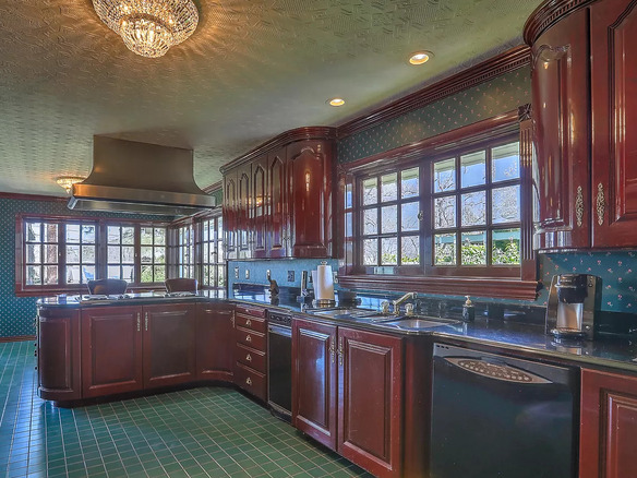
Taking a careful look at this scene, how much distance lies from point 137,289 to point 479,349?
671cm

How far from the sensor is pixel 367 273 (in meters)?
3.50

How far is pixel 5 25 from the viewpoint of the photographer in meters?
1.89

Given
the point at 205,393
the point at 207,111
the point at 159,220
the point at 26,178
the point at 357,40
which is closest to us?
the point at 357,40

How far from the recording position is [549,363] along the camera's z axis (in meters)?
1.73

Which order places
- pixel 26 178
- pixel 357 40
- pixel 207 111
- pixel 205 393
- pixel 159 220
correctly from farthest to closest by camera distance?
pixel 159 220
pixel 26 178
pixel 205 393
pixel 207 111
pixel 357 40

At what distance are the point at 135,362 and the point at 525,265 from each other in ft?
10.2

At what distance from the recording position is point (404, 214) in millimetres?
3247

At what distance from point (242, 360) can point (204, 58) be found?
2487mm

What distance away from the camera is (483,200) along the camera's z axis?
275 centimetres

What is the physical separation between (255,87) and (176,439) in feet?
7.81

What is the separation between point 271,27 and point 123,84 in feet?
3.68

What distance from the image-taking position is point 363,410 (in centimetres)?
242

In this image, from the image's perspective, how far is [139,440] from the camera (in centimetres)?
280

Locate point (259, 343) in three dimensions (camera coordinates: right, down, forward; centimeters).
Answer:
(-49, 85, 350)

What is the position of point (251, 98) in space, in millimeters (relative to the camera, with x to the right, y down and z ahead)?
(-466, -965, 2955)

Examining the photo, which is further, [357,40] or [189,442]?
[189,442]

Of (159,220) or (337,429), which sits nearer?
(337,429)

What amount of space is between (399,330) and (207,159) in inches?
126

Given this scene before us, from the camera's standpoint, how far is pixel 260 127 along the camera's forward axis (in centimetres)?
360

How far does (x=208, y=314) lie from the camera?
4.00 meters

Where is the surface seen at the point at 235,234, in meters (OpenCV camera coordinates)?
(-0.91, -0.05, 4.62)
